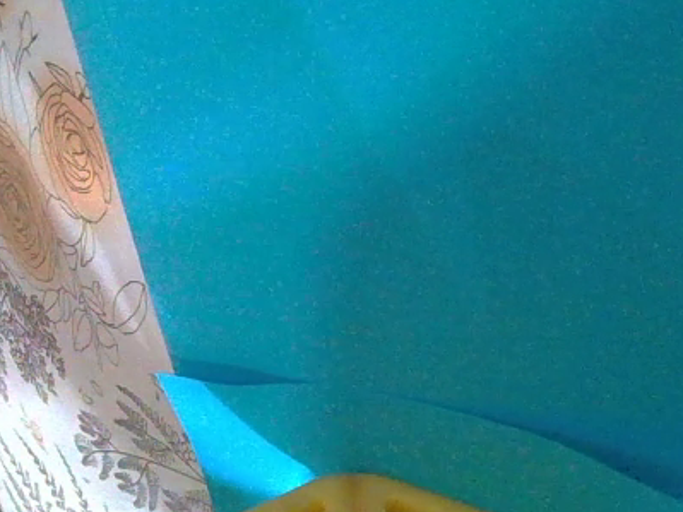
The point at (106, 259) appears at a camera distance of 13 cm.
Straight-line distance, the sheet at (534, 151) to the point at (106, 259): 9 cm.
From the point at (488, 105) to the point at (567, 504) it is 4 cm.
